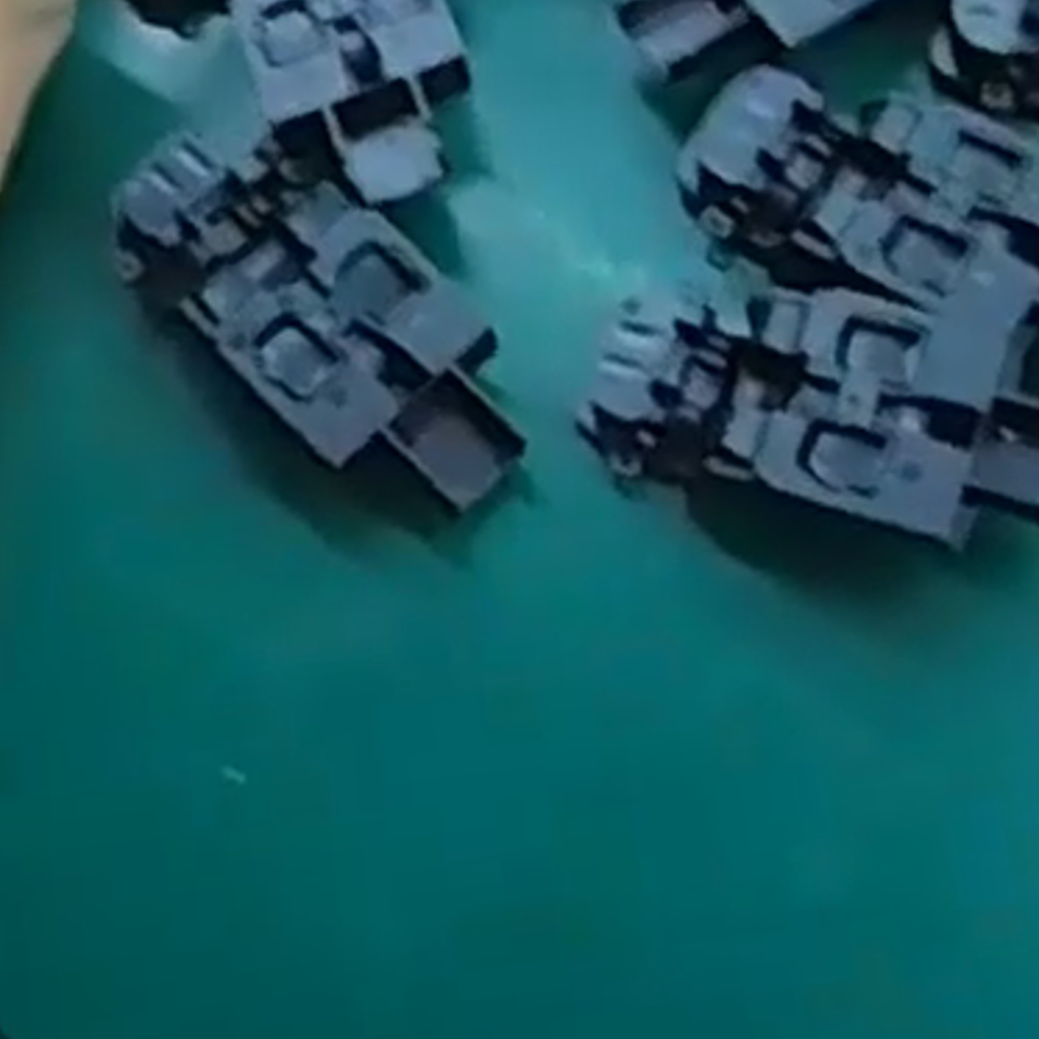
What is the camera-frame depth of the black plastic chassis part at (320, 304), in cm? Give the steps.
Opposite edges: (154, 154), (501, 488)
Physical size across the line of sight ≈ 9.8 cm
Size in the image = √((501 - 154)² + (488 - 154)²) = 482 px
Focal length ≈ 2020 px
Distance from the camera = focal length × physical size / size in the image = 2020 × 9.8 / 482 = 41.1 cm
